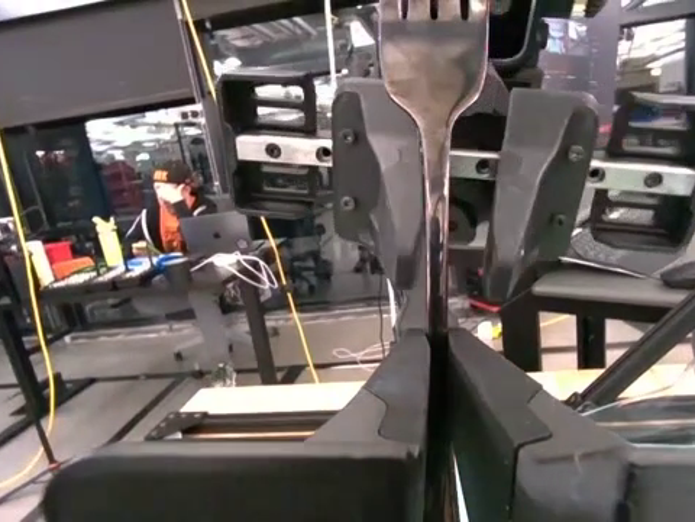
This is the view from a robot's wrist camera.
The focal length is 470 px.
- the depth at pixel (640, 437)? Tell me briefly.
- Approximately 473 millimetres.
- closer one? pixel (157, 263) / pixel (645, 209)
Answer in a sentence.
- Pixel (645, 209) is the nearer one.
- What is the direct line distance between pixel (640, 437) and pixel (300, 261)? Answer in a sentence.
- They're about 3291 millimetres apart.
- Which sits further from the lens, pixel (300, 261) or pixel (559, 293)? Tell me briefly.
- Probably pixel (300, 261).
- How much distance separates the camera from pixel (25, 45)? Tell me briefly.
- Roughly 3309 millimetres from the viewpoint.
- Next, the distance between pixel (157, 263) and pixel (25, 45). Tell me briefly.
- 2258 millimetres
